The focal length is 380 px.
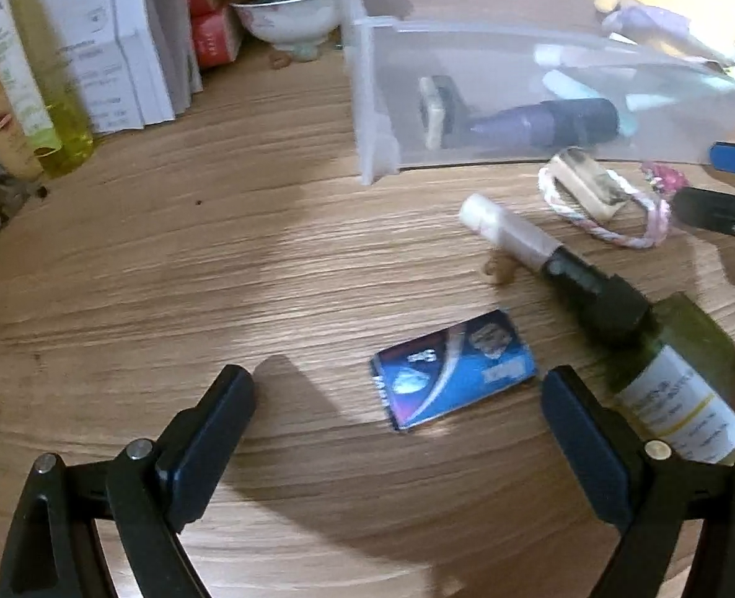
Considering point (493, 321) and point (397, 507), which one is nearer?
point (397, 507)

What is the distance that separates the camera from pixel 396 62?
0.119 m

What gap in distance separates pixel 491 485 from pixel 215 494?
8.6cm

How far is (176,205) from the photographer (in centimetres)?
17.2

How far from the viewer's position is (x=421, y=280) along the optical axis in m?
0.142

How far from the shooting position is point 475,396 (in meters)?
0.111

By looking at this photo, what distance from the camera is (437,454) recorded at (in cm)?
10.9

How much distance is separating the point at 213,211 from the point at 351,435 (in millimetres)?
120

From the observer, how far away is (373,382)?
12.3cm

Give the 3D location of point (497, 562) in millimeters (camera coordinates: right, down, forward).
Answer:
(36, 80, 89)

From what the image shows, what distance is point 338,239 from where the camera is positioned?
0.508 feet

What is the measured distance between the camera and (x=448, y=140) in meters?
0.159

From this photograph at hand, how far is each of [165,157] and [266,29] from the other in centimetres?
12.8

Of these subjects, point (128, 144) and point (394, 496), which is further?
point (128, 144)

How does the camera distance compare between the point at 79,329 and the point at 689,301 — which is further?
the point at 79,329

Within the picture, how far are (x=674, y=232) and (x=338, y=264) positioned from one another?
6.73 inches

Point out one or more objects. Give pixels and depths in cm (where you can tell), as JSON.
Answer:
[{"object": "bowl", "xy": [288, 14], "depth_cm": 21.2}, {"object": "green bottle", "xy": [666, 361], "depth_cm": 8.1}, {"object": "white-capped tube", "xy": [514, 231], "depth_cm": 13.6}, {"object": "blue packet", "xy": [455, 377], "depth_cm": 11.4}, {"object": "braided ring", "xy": [585, 188]}, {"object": "tall yellow-green bottle", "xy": [28, 51]}]

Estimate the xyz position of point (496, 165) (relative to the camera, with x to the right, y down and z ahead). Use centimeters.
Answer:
(6.4, -6.7, 17.5)
